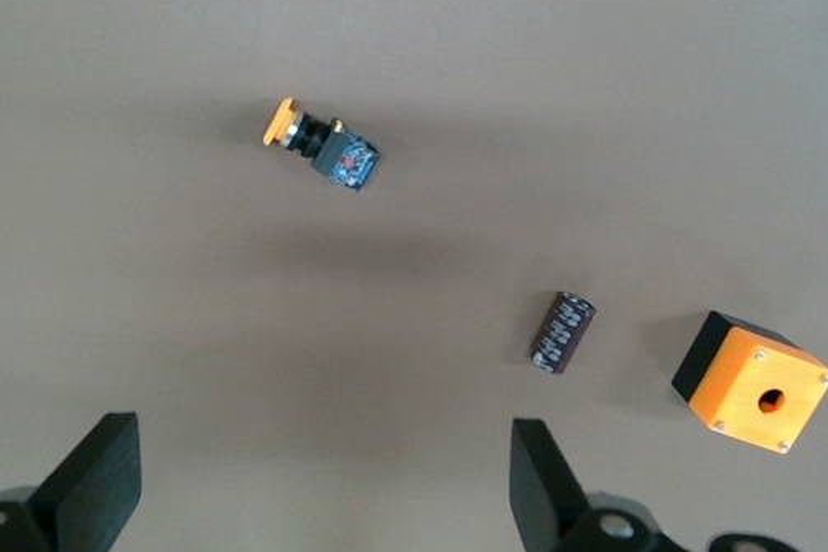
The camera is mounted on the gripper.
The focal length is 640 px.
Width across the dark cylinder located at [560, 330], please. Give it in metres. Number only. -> 0.032
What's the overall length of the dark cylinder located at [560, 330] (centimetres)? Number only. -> 6.7
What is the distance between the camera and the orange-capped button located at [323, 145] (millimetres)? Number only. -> 459
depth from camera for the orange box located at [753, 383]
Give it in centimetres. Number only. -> 48.2
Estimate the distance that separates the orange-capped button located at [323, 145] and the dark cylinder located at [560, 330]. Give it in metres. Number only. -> 0.239
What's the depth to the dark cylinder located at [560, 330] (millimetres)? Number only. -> 508
